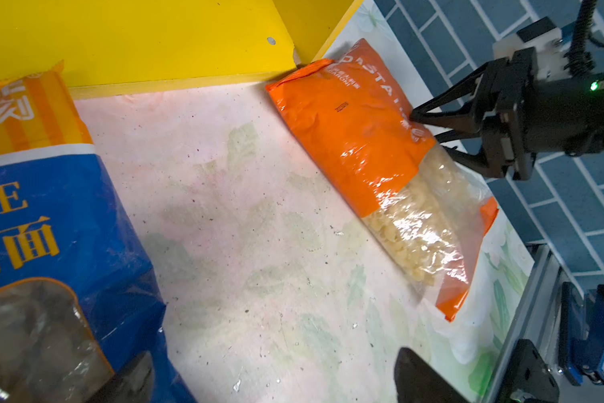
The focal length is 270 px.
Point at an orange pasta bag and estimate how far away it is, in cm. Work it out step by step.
Pixel: (427, 210)
Edges: (312, 63), (474, 267)
Size in pixels = √((474 - 312)² + (267 - 63)²) = 260 px
True size ≈ 25.0 cm
Distance = focal length × true size / size in pixels = 270 × 25.0 / 260 = 26.0 cm
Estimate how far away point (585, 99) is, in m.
0.20
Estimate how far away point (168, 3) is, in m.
0.24
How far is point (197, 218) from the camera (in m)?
0.20
